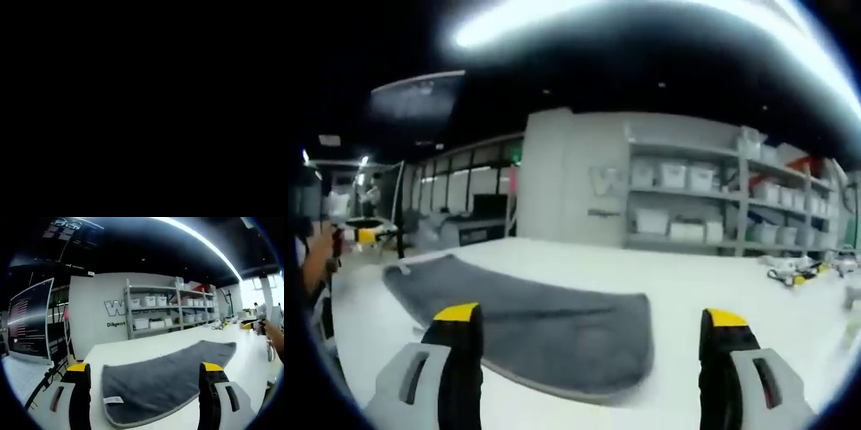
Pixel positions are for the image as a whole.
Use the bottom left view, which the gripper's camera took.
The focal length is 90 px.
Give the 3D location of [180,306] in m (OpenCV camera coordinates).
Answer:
(1.069, -0.478, 2.577)

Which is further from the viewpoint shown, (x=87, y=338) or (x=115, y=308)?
(x=115, y=308)

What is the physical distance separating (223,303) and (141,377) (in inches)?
228.50

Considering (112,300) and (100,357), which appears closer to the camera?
(100,357)

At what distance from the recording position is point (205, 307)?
3059mm

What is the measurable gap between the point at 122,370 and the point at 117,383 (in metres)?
0.10

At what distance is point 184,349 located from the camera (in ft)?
1.84

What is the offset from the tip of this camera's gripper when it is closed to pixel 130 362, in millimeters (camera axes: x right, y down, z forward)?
(-67, 160, 353)

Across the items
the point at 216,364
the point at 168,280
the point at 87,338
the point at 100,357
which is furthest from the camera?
the point at 168,280

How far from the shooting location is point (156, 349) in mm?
657

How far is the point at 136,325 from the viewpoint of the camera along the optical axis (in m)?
2.44

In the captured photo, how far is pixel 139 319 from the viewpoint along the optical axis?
2451 millimetres

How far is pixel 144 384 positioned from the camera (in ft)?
0.92

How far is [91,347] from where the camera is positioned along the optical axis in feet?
7.37

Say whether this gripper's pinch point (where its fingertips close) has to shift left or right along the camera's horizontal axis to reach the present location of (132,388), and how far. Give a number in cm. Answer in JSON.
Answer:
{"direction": "left", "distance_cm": 3.3}

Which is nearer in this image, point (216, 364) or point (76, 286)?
point (216, 364)

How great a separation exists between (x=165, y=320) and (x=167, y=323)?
0.326 feet

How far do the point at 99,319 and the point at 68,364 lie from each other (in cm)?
154.2

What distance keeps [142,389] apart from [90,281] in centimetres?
285.3

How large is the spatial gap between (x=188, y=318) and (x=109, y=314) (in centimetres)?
250.2

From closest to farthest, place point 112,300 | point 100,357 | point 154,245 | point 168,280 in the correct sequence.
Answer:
1. point 100,357
2. point 154,245
3. point 112,300
4. point 168,280

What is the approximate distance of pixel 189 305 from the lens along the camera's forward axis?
110.25 inches

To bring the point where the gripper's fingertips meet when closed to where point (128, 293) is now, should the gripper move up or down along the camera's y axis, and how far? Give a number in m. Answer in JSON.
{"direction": "up", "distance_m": 0.728}

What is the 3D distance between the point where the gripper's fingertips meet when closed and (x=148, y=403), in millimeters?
176

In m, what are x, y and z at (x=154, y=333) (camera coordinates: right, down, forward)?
(0.332, 0.303, 2.938)

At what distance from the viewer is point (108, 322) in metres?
2.53

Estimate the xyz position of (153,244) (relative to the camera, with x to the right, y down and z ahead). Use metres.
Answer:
(0.240, -1.949, 1.720)
